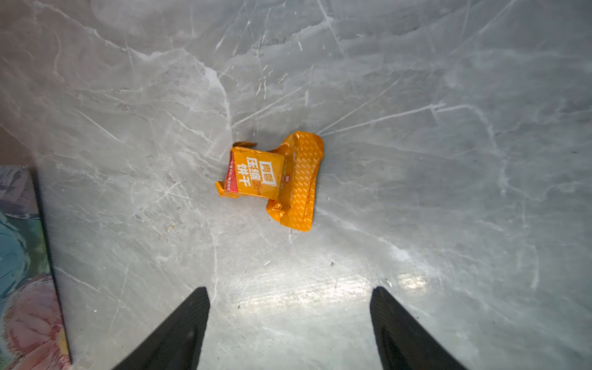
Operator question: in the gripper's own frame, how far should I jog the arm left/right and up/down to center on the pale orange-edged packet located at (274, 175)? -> 9 millimetres to the left, 23 millimetres up
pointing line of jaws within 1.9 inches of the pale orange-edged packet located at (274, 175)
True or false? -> true
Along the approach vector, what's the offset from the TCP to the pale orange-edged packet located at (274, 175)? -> 72 millimetres
